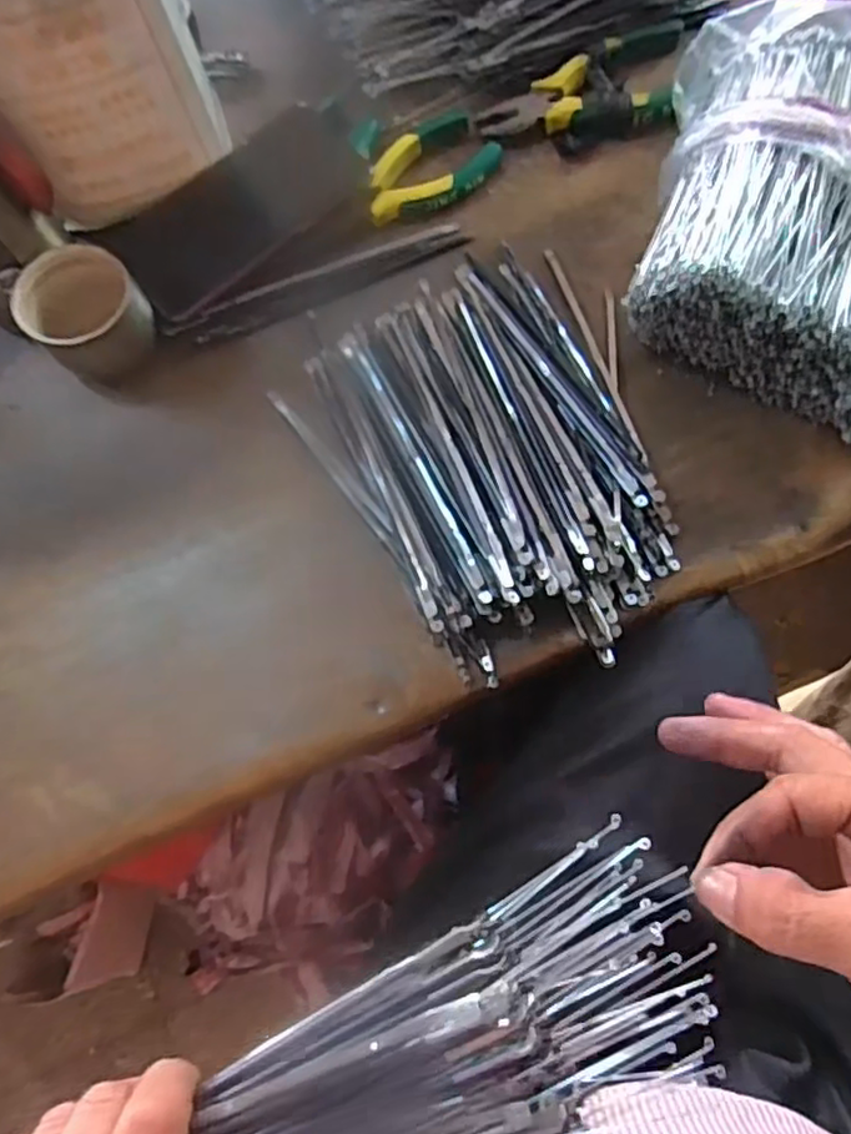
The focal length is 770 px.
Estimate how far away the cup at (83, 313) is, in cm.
44.6
